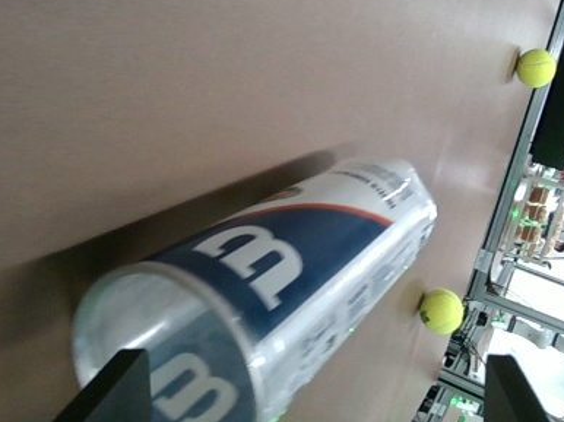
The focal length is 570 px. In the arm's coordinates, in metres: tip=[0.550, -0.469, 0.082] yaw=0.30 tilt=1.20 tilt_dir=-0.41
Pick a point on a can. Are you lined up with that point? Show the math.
Can: pixel (284, 288)
Spot straight below the gripper: (241, 348)
Offset right in the image ~ 0.026 m
Offset up in the image ~ -0.002 m
Image right, in the arm's axes = (cos(yaw), sin(yaw)) = (cos(0.30), sin(0.30)) = (0.955, 0.296)
Image up, in the arm's axes = (-sin(yaw), cos(yaw)) = (-0.296, 0.955)
Move = offset right * image right + offset up * image up = 0.026 * (0.955, 0.296) + (-0.002) * (-0.296, 0.955) = (0.025, 0.006) m
New position = tip + move = (0.550, -0.469) + (0.025, 0.006) = (0.575, -0.463) m
Distance to move = sqrt(0.025**2 + 0.006**2) = 0.026 m
Lined up (within 0.02 m)? 0.026 >= 0.02, so no
